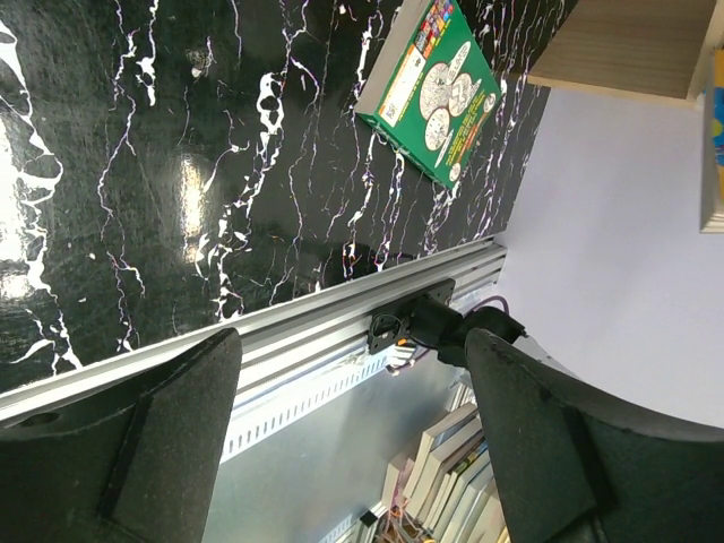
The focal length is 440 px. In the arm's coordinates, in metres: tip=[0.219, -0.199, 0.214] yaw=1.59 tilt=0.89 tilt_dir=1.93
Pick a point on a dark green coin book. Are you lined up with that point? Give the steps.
Dark green coin book: at (431, 91)
Where the gripper would land if it went straight down: (99, 176)
Error right in the picture ≈ 0.305 m
Error up in the picture ≈ 0.007 m
Picture right, in the arm's axes = (cos(yaw), sin(yaw)) = (cos(1.59), sin(1.59)) = (-0.019, 1.000)
Picture up, in the arm's axes = (-sin(yaw), cos(yaw)) = (-1.000, -0.019)
Move = error right * picture right + error up * picture up = 0.305 * (-0.019, 1.000) + 0.007 * (-1.000, -0.019) = (-0.013, 0.305) m
Goal = tip + move = (0.219, -0.199) + (-0.013, 0.305) = (0.206, 0.106) m
Length of the move = sqrt((-0.013)^2 + 0.305^2) = 0.305 m
Lined up (within 0.02 m)? 0.305 >= 0.02, so no
